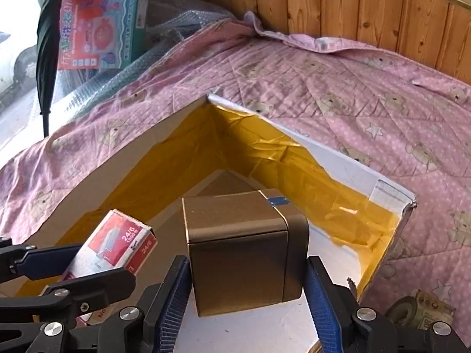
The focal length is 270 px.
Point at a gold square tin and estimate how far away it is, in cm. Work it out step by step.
Location: (244, 248)
Edges: (189, 258), (307, 243)
Size in the image = √((307 - 189)² + (258 - 243)²) = 119 px
Actual size ≈ 4.9 cm
Depth = focal length · actual size / size in the image = 270 · 4.9 / 119 = 11.1 cm
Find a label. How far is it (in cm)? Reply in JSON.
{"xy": [421, 311], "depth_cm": 18.8}
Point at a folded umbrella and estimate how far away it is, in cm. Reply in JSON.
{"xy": [46, 35], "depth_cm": 44.6}
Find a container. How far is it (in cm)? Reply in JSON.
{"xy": [336, 161], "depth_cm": 20.0}
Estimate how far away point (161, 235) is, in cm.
30.4
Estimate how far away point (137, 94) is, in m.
0.50
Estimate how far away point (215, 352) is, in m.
0.22
